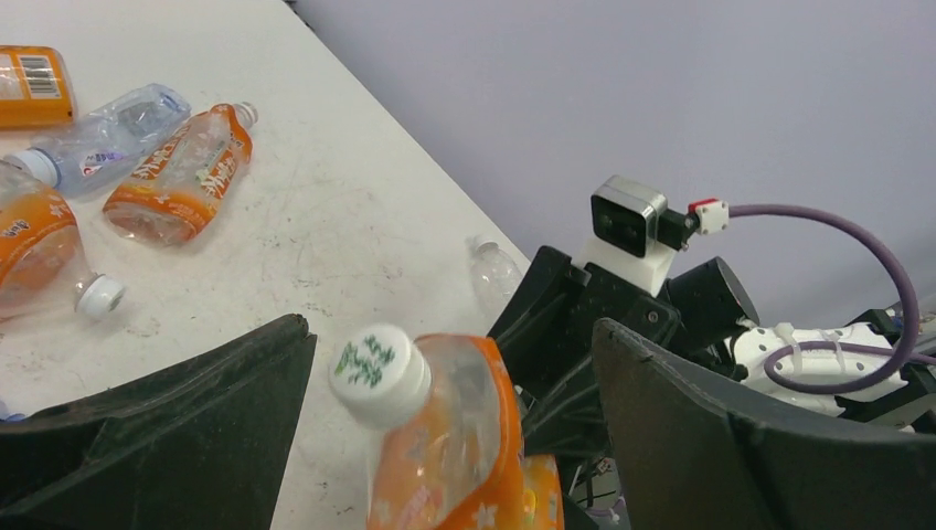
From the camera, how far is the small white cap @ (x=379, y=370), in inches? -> 5.9
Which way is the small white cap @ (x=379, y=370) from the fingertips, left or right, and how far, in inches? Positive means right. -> -0.9
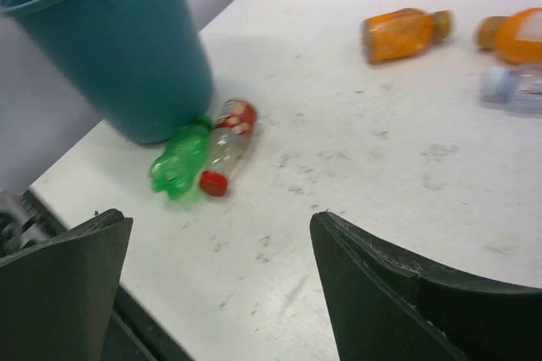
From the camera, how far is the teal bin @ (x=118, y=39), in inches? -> 15.9
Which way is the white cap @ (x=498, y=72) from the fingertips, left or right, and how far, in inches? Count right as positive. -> +12.5
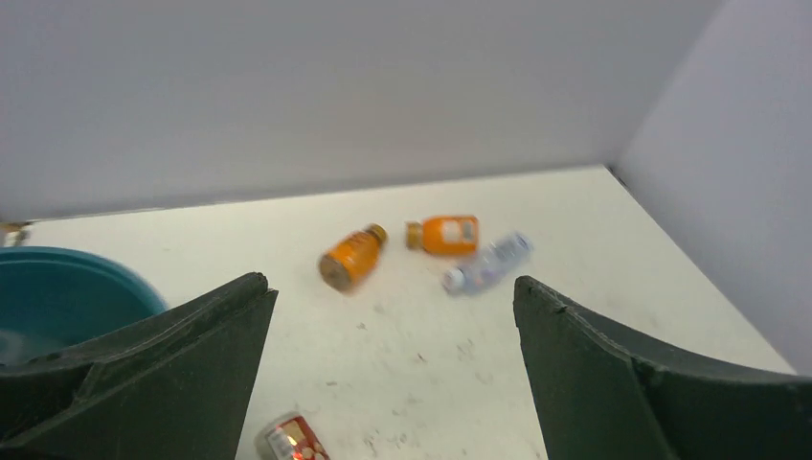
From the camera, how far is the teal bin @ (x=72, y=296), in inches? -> 12.1
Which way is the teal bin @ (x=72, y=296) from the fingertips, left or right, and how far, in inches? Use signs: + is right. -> -9.7
